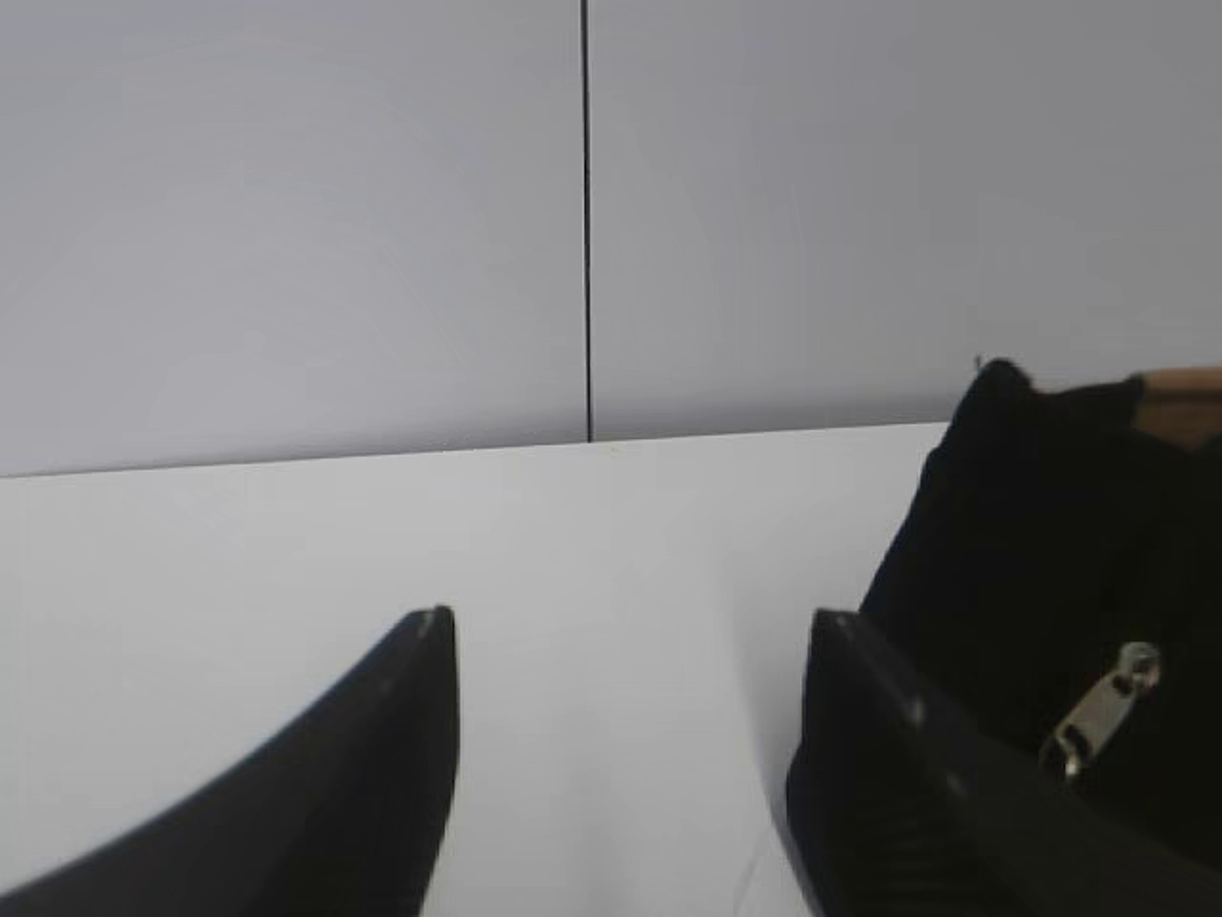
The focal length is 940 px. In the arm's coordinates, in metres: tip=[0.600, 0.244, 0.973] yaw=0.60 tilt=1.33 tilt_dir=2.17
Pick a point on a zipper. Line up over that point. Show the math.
Zipper: pixel (1108, 709)
Going straight down, the gripper lands: below the image
Error right in the image ~ 0.097 m
Error up in the image ~ 0.048 m
Image right, in the arm's axes = (cos(yaw), sin(yaw)) = (cos(0.60), sin(0.60)) = (0.825, 0.565)
Image up, in the arm's axes = (-sin(yaw), cos(yaw)) = (-0.565, 0.825)
Move = error right * image right + error up * image up = 0.097 * (0.825, 0.565) + 0.048 * (-0.565, 0.825) = (0.053, 0.094) m
Target = tip + move = (0.600, 0.244) + (0.053, 0.094) = (0.653, 0.338) m
Distance to move = sqrt(0.053**2 + 0.094**2) = 0.108 m
Lined up before moving (within 0.02 m)? 0.108 >= 0.02, so no
